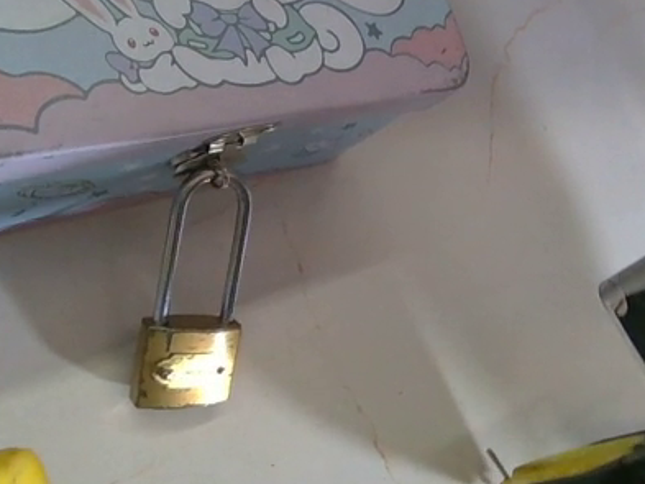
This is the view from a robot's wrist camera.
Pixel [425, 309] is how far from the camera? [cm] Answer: I'd estimate 27.4 cm.
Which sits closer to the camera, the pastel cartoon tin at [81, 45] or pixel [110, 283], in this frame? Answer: Going with the pastel cartoon tin at [81, 45].
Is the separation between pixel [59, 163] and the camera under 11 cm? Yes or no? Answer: no
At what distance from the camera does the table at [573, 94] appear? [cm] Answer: About 37.9 cm from the camera.
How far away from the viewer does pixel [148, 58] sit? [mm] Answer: Depth: 148 mm.
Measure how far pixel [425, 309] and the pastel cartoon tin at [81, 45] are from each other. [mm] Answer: My estimate is 179 mm.
